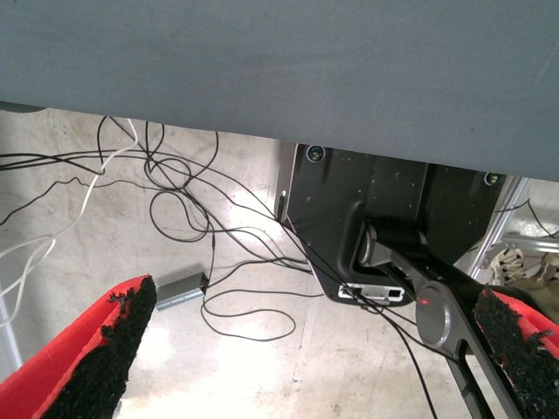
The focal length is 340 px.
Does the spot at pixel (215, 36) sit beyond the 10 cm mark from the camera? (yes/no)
yes
